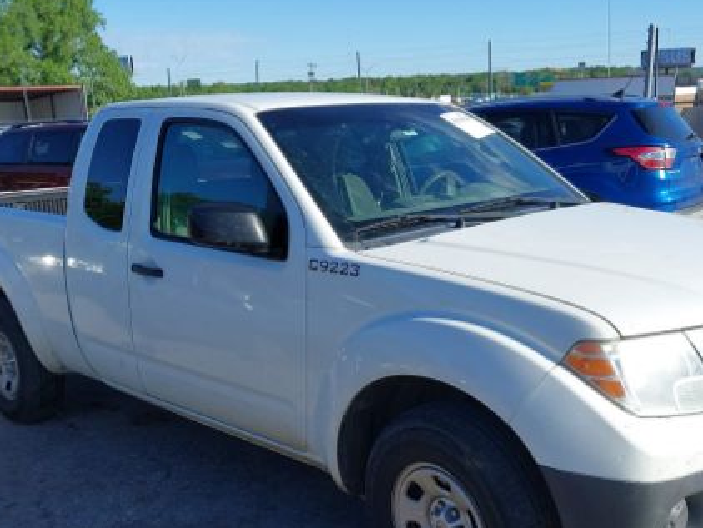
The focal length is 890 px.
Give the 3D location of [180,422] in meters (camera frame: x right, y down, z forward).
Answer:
(-1.04, 0.97, 5.47)

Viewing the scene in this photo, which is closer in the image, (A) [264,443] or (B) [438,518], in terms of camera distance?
(B) [438,518]

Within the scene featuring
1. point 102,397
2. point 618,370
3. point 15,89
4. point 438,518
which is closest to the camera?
point 618,370

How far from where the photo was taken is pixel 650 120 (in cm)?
902

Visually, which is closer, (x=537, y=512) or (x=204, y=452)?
(x=537, y=512)

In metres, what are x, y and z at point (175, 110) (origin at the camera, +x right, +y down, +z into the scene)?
(-0.83, -0.72, 4.29)

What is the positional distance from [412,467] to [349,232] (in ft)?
3.08

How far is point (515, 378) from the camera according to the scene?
107 inches

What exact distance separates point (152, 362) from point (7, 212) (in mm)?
1724

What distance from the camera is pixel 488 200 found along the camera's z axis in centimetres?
398

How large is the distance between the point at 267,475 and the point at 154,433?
3.33 feet

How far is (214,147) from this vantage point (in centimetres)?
404

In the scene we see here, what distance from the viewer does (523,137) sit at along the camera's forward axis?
380 inches

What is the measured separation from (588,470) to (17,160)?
38.0ft

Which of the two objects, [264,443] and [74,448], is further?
[74,448]

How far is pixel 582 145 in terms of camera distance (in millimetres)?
9188

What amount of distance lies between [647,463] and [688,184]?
6864 mm

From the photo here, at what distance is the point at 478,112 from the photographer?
1005cm

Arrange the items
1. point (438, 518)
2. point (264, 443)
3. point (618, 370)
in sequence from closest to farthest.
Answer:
point (618, 370), point (438, 518), point (264, 443)

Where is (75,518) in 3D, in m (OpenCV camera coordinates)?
(-1.31, 1.21, 4.26)

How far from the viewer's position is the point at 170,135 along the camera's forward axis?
428 centimetres

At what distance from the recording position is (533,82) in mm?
66211

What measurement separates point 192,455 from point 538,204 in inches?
92.6
